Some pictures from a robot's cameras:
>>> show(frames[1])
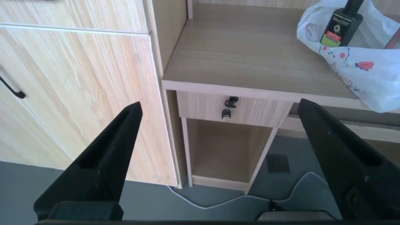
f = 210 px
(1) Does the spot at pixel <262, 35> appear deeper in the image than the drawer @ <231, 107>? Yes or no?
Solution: Yes
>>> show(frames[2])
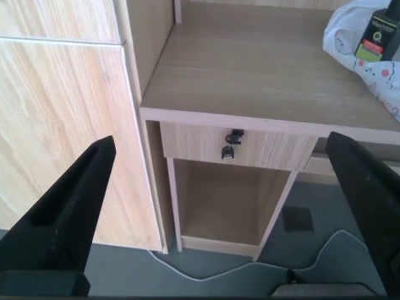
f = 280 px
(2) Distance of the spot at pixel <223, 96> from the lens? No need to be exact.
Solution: Approx. 0.50m
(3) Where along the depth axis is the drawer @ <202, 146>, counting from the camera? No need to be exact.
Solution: Approx. 0.55m
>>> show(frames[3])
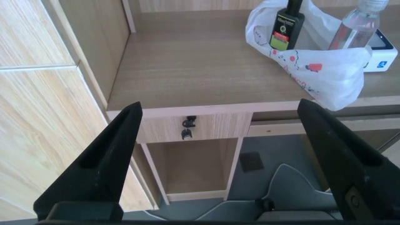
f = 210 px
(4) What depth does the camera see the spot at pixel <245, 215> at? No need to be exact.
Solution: Approx. 0.96m
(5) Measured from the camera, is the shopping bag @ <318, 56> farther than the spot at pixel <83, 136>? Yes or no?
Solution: No
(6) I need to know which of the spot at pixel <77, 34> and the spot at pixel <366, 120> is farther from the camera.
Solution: The spot at pixel <366, 120>
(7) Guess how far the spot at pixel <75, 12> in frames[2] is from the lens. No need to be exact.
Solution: Approx. 0.37m
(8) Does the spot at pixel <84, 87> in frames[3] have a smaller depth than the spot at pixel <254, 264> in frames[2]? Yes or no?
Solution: Yes
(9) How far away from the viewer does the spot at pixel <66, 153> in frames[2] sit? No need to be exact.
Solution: Approx. 0.59m
